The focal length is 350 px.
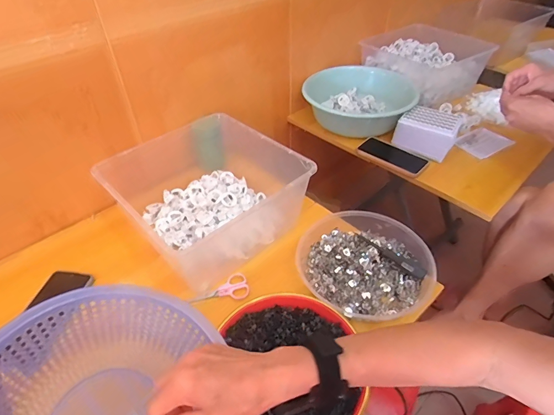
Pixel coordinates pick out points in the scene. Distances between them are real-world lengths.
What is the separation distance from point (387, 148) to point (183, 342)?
0.662m

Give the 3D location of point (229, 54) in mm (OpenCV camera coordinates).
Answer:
(-111, -358, 825)

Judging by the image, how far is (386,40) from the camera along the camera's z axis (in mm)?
1170

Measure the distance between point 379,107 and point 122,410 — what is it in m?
0.912

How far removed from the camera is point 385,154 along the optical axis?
0.869 m

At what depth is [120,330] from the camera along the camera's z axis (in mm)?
470

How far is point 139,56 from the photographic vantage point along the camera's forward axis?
670 mm

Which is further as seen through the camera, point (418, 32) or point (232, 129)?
point (418, 32)

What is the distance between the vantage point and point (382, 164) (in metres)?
0.845

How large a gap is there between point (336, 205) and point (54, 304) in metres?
0.844

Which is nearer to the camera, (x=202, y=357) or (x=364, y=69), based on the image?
(x=202, y=357)

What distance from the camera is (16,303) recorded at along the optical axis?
1.928ft

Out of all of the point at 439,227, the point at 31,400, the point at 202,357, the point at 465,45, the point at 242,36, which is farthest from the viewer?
the point at 439,227

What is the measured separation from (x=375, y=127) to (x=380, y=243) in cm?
33.6

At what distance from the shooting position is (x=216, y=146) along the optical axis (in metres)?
0.834

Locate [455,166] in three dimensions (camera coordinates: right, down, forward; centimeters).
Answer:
(42.5, -9.8, 84.2)

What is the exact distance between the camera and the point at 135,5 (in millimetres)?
625

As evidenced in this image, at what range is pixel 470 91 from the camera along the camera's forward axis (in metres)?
1.094

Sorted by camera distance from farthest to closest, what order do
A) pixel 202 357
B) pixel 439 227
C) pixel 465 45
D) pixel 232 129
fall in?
pixel 439 227
pixel 465 45
pixel 232 129
pixel 202 357

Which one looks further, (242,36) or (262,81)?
(262,81)

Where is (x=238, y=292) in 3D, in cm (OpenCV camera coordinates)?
(-6.5, 14.2, 59.1)

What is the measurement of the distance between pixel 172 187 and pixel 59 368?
40.0 centimetres

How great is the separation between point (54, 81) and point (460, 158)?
33.93 inches
